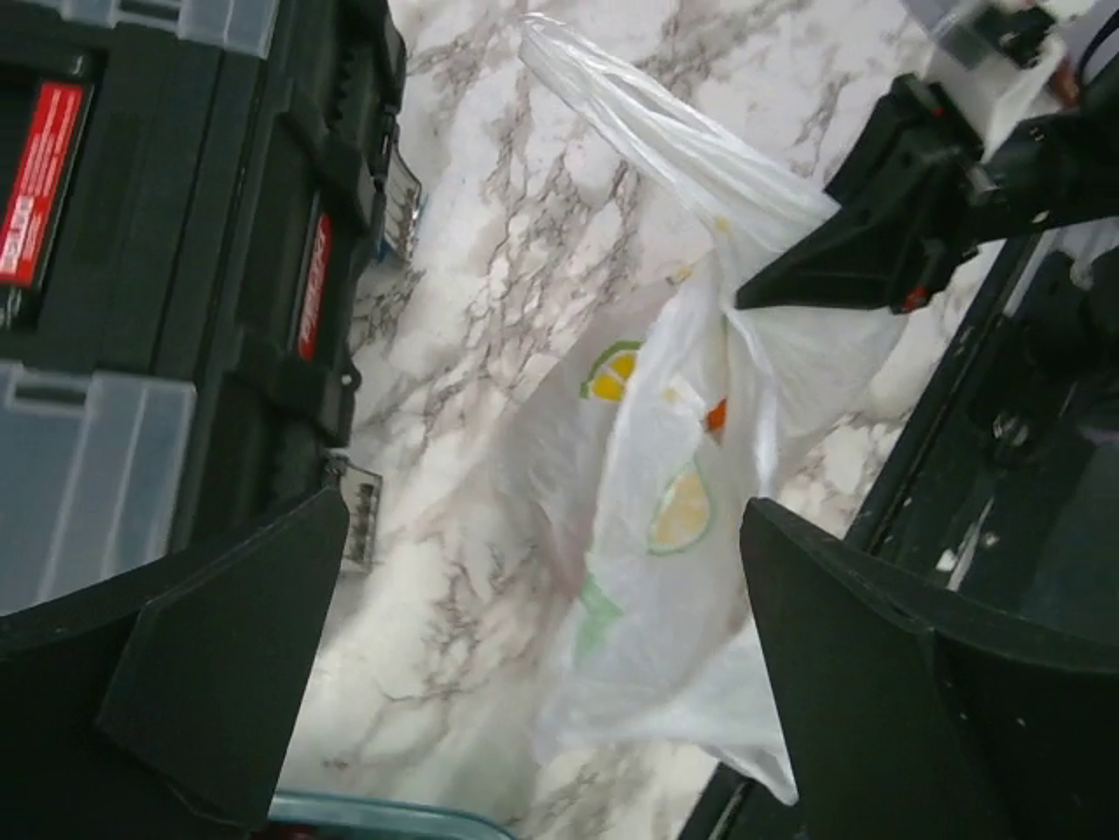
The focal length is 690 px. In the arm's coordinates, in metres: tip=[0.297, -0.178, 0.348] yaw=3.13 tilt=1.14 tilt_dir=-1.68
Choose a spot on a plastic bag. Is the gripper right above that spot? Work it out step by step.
Plastic bag: at (639, 490)
Going straight down, the gripper lands at: (458, 580)
Gap right in the picture ≈ 0.084 m
Gap up in the picture ≈ 0.039 m
Picture right, in the arm's axes = (cos(yaw), sin(yaw)) = (cos(3.13), sin(3.13)) = (-1.000, 0.012)
Picture up, in the arm's axes = (-sin(yaw), cos(yaw)) = (-0.012, -1.000)
Move = gap right × picture right + gap up × picture up = 0.084 × (-1.000, 0.012) + 0.039 × (-0.012, -1.000) = (-0.084, -0.038) m
Target = tip + move = (0.297, -0.178) + (-0.084, -0.038) = (0.213, -0.216) m
Distance to move = √((-0.084)² + (-0.038)²) = 0.092 m
Lined up (within 0.02 m)? 0.092 ≥ 0.02, so no
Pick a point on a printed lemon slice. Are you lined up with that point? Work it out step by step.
Printed lemon slice: at (682, 520)
Going straight down, the gripper lands at: (458, 580)
Gap right in the picture ≈ 0.109 m
Gap up in the picture ≈ 0.025 m
Picture right, in the arm's axes = (cos(yaw), sin(yaw)) = (cos(3.13), sin(3.13)) = (-1.000, 0.012)
Picture up, in the arm's axes = (-sin(yaw), cos(yaw)) = (-0.012, -1.000)
Move = gap right × picture right + gap up × picture up = 0.109 × (-1.000, 0.012) + 0.025 × (-0.012, -1.000) = (-0.109, -0.024) m
Target = tip + move = (0.297, -0.178) + (-0.109, -0.024) = (0.188, -0.202) m
Distance to move = √((-0.109)² + (-0.024)²) = 0.112 m
Lined up (within 0.02 m)? 0.112 ≥ 0.02, so no
